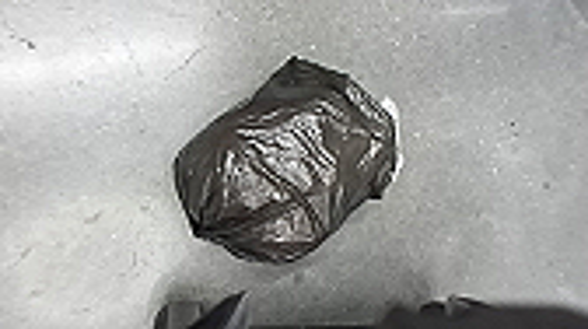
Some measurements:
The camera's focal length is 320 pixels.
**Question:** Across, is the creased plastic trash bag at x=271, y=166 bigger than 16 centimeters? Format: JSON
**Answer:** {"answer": true}

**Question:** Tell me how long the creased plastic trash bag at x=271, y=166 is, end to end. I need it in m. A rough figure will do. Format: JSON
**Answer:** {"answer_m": 0.33}

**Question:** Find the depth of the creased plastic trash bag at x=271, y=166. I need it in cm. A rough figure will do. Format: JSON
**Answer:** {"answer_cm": 42}

